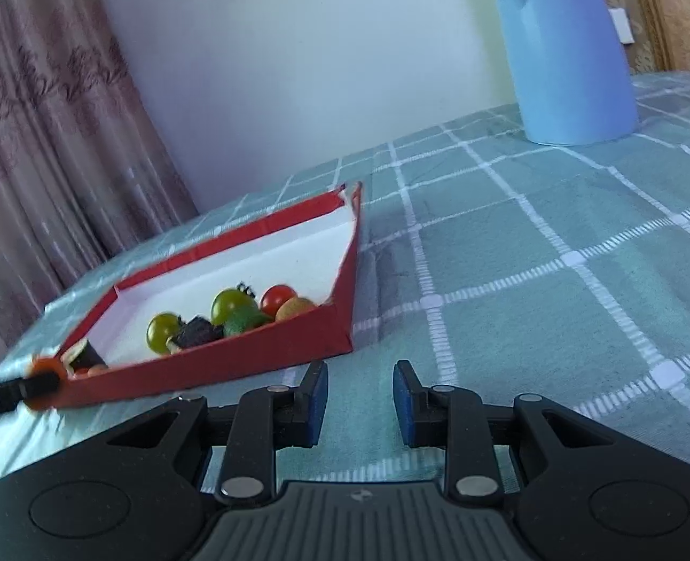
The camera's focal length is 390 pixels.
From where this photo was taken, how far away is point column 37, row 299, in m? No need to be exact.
0.90 m.
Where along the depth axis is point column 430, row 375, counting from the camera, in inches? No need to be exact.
7 in.
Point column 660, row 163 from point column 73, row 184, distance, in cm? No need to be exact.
135 cm.
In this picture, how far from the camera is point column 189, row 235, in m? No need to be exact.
0.63 m.
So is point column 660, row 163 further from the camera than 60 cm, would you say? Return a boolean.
False
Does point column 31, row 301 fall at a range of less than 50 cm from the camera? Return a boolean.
False
